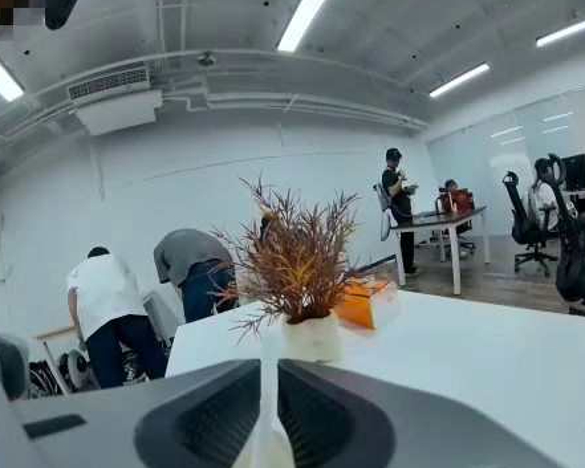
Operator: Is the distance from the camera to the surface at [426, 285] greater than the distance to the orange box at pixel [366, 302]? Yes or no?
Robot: yes
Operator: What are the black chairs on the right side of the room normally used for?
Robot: Sitting at a desk
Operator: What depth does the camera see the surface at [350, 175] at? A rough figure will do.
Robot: approx. 3.6 m
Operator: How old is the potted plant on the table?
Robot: The photo can't show how old the plant is.
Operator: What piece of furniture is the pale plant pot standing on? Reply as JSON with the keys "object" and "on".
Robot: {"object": "pale plant pot", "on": "white table"}
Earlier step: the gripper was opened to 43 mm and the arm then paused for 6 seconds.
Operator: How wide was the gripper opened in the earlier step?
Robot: 43 mm
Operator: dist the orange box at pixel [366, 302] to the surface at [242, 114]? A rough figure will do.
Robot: approx. 3.3 m
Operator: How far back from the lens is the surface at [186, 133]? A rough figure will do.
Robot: approx. 2.4 m
